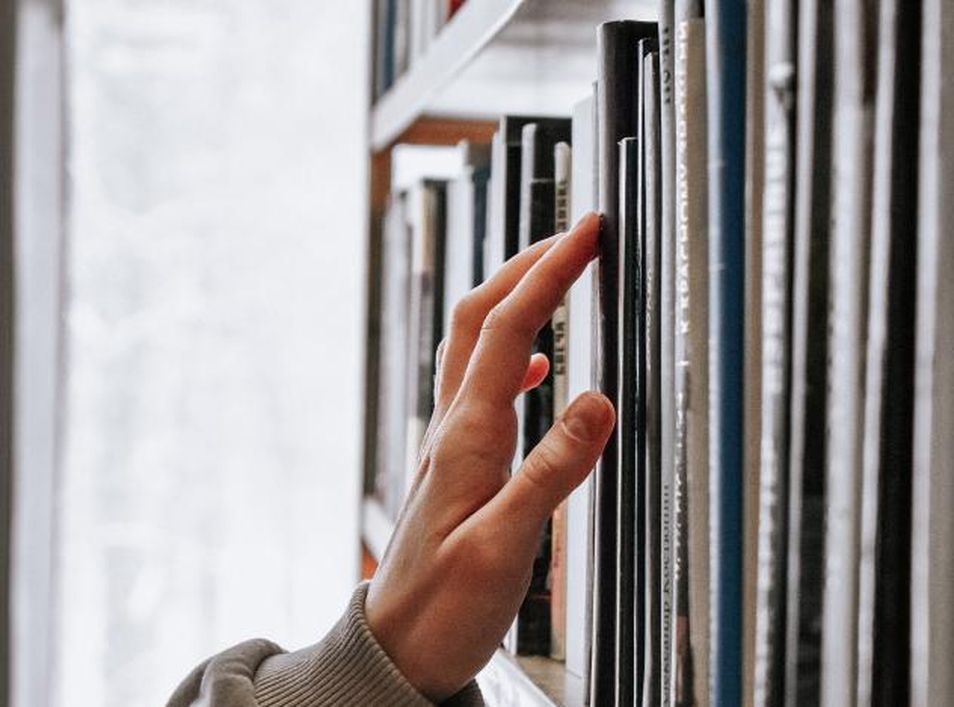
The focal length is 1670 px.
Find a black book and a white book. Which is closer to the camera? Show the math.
Black book: pixel (544, 342), depth ≈ 72.5 cm
White book: pixel (461, 227), depth ≈ 92.7 cm
Comparison: 72.5 < 92.7
Closer: black book
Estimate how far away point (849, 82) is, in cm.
46.3
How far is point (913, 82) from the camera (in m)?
0.45
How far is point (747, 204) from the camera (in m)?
0.52
